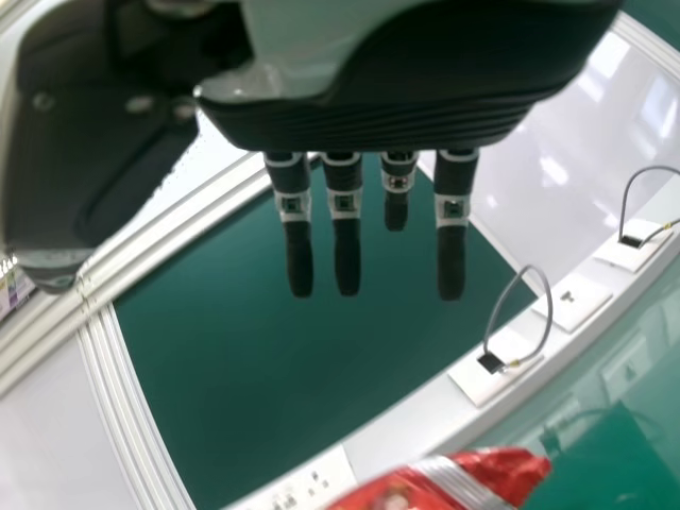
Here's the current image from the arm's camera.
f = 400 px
Operator: Pick the farther one: the spot at x=163, y=204 or the spot at x=332, y=296.
Robot: The spot at x=163, y=204
Operator: Distance of the spot at x=512, y=407 from camera < 10 in? Reply YES or NO.
Robot: NO
Operator: How far is the spot at x=512, y=407 to the spot at x=332, y=296?
Robot: 12.6 in
